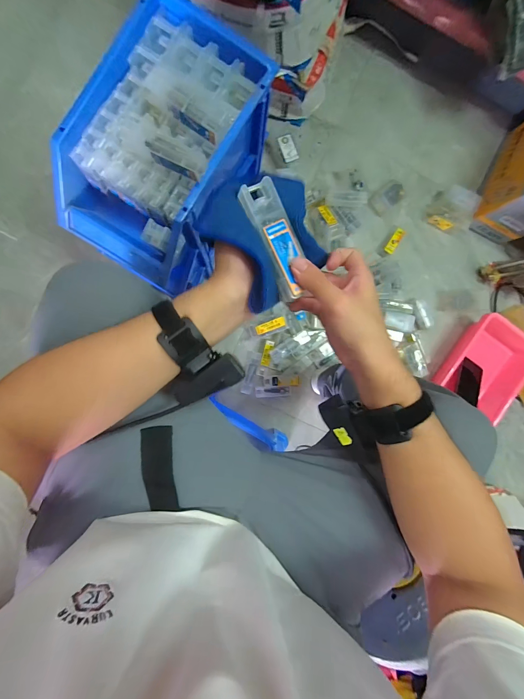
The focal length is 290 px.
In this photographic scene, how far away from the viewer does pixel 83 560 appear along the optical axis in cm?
21.2

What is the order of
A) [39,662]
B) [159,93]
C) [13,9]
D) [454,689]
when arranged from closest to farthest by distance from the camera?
[39,662] → [454,689] → [159,93] → [13,9]

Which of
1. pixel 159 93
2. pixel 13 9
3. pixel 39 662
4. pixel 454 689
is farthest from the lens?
pixel 13 9

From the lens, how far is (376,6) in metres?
0.725

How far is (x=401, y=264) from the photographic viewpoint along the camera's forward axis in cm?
82.0

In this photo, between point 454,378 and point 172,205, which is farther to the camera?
point 454,378

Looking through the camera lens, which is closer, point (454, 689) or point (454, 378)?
point (454, 689)

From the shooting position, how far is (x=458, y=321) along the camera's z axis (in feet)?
2.814

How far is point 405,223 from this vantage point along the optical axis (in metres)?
0.808

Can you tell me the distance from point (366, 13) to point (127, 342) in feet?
3.409

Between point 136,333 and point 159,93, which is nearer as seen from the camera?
point 136,333

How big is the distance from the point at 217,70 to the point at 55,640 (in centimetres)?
61.5

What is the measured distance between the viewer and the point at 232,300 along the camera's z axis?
0.276 metres

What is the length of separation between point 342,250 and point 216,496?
31.2 centimetres

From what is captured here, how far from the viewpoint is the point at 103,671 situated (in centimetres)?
15.3

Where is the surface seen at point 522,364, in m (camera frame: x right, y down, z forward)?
(0.706, 0.039, 0.781)

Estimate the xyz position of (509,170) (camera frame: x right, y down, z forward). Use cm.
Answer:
(63.7, -46.0, 74.2)

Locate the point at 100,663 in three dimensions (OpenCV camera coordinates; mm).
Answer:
(-86, 168, 155)

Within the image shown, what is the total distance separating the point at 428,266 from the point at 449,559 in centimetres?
76.5

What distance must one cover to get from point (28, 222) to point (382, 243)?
978 mm

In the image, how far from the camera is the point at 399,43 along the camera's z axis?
76.9cm

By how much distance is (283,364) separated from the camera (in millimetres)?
800

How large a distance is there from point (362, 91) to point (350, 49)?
0.112 metres
